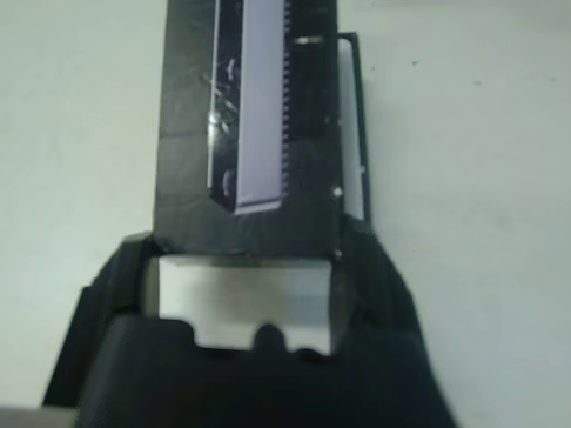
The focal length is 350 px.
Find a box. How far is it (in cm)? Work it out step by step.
Position in the image: (250, 176)
Endpoints: (161, 117), (338, 117)
Size in the image = 338 − 161 = 177 px
True size ≈ 5.2 cm
Distance = focal length × true size / size in the image = 350 × 5.2 / 177 = 10.3 cm
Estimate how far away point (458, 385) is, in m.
0.114
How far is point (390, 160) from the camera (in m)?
0.147
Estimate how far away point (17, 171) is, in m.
0.160
